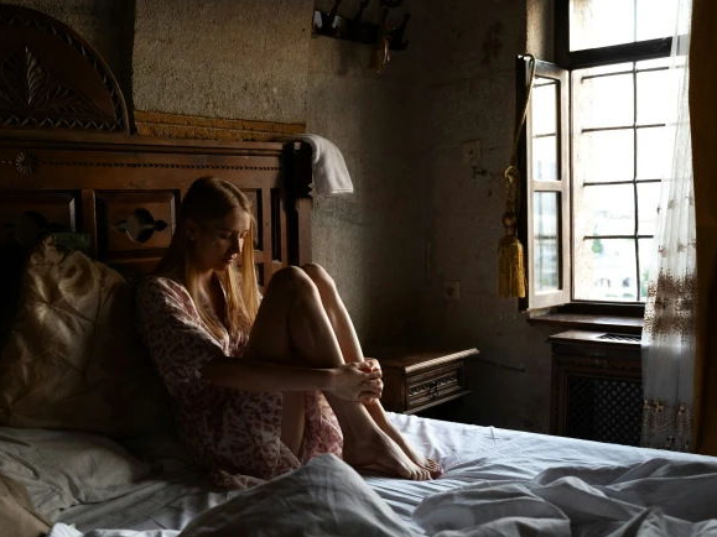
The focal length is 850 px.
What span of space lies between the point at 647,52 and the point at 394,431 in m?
2.23

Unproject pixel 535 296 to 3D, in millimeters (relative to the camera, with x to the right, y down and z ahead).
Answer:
(754, 119, 3618)

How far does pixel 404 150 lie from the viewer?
4012 millimetres

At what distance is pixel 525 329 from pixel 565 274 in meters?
0.31

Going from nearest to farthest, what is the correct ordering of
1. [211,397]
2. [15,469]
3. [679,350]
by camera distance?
[15,469], [211,397], [679,350]

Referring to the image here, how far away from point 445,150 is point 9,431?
2.54 meters

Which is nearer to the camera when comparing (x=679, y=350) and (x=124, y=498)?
(x=124, y=498)

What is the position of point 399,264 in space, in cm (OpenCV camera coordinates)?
(19, -2, 400)

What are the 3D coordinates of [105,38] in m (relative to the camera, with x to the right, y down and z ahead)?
(-0.80, -0.73, 2.69)

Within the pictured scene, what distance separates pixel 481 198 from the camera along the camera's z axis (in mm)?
3866

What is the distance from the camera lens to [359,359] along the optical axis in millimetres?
2371

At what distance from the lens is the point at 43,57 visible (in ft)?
7.83

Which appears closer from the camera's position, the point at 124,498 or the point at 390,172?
the point at 124,498

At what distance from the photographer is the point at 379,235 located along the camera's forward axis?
3.88 m

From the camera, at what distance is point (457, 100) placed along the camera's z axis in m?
3.93

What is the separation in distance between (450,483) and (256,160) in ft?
4.77

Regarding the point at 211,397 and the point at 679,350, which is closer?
the point at 211,397

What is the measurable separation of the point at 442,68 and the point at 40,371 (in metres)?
2.55

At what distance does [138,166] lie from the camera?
2.61m

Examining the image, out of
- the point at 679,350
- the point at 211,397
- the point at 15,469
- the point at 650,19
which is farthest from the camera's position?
the point at 650,19

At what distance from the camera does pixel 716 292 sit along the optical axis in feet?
9.69

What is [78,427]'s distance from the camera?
6.86ft

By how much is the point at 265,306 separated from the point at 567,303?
199cm
